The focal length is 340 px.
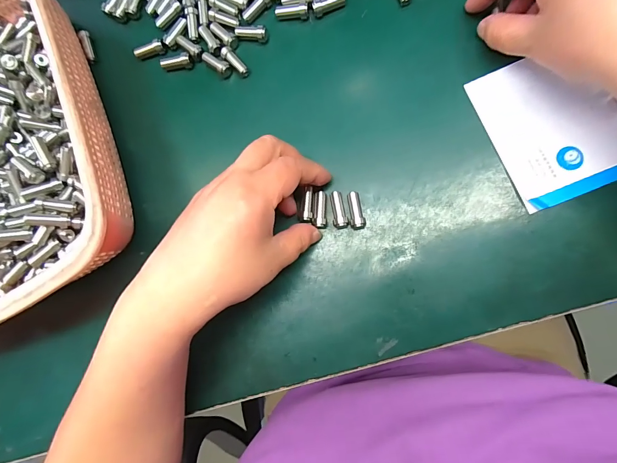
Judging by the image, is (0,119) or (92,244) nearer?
(92,244)

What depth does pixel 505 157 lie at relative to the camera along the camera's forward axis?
0.24m

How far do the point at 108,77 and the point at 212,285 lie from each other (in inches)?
9.32

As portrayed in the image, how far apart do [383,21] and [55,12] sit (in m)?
0.26

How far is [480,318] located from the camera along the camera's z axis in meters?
0.23

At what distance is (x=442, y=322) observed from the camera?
0.24 meters

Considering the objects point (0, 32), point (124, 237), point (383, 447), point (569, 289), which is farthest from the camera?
point (0, 32)

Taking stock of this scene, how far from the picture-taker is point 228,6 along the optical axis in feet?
0.92

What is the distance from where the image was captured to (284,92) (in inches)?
10.83

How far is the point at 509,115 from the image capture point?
0.24 meters

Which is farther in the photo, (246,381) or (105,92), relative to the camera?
(105,92)

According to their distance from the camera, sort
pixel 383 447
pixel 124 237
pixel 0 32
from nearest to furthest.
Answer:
pixel 383 447 < pixel 124 237 < pixel 0 32

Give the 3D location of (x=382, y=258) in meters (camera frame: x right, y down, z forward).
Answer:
(0.054, 0.019, 0.247)

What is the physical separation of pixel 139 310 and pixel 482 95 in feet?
0.88

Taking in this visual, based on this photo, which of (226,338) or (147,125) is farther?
(147,125)

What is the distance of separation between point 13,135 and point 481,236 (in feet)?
1.20

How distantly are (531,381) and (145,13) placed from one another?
0.41m

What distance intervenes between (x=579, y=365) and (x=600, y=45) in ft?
1.18

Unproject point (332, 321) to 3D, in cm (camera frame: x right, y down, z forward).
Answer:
(1.8, 6.6, 25.0)

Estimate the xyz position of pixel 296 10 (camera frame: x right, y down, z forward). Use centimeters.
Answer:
(-0.9, -17.5, 27.0)

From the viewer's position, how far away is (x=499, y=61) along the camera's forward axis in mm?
247

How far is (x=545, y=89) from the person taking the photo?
0.24 metres

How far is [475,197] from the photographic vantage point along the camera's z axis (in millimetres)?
243
